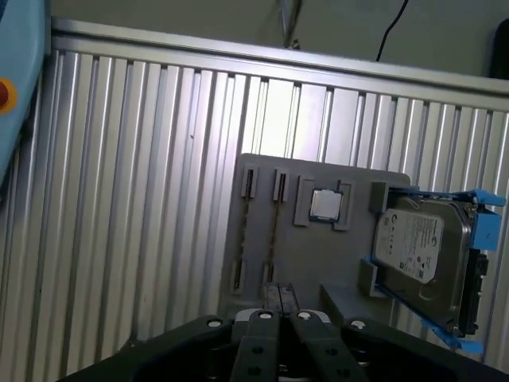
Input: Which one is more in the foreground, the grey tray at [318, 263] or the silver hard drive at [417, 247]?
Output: the silver hard drive
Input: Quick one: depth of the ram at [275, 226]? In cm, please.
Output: 36.7 centimeters
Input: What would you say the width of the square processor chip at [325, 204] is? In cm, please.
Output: 3.4 centimeters
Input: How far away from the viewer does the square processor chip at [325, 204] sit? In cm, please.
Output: 35.9 centimeters
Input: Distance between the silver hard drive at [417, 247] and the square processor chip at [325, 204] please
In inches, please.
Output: 4.3 inches
